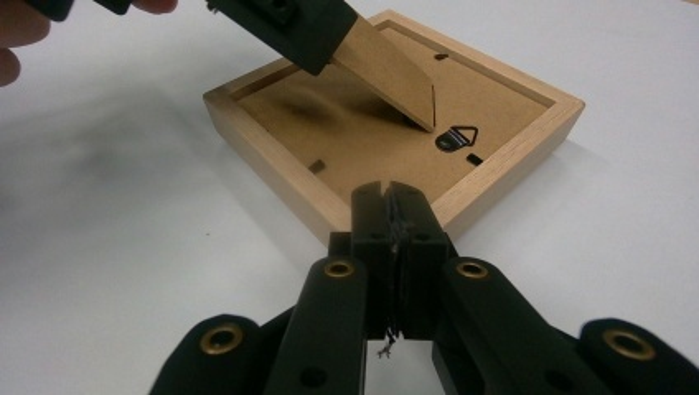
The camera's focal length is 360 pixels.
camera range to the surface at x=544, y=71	21.7 cm
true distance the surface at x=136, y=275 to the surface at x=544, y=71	24.3 cm
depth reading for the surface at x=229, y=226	15.5 cm
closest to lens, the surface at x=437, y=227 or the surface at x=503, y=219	the surface at x=437, y=227
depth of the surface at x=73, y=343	12.7 cm
